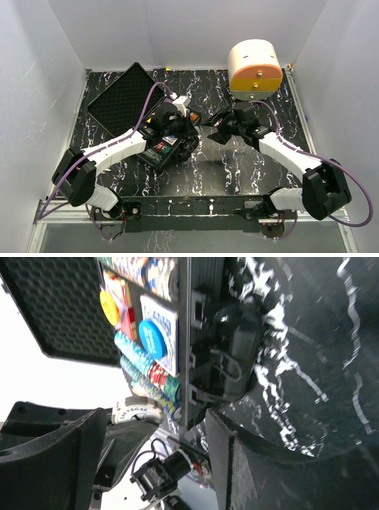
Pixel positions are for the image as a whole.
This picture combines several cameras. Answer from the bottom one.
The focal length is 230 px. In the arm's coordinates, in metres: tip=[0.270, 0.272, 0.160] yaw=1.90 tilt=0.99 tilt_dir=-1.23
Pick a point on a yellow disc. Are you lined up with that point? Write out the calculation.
Yellow disc: pixel (109, 308)
Going straight down, the gripper lands at: (292, 335)
Error right in the picture ~ -0.226 m
Error up in the picture ~ -0.061 m (as if seen from straight overhead; perspective puts the point's pixel above the landing spot)
Picture right, in the arm's axes = (cos(yaw), sin(yaw)) = (cos(1.90), sin(1.90)) = (-0.323, 0.946)
Picture up, in the arm's axes = (-sin(yaw), cos(yaw)) = (-0.946, -0.323)
Move = error right * picture right + error up * picture up = -0.226 * (-0.323, 0.946) + (-0.061) * (-0.946, -0.323) = (0.131, -0.194) m
Goal = tip + move = (0.270, 0.272) + (0.131, -0.194) = (0.401, 0.078) m
Length of the move = sqrt(0.131**2 + (-0.194)**2) = 0.234 m
Lined up (within 0.02 m)? 0.234 >= 0.02, so no
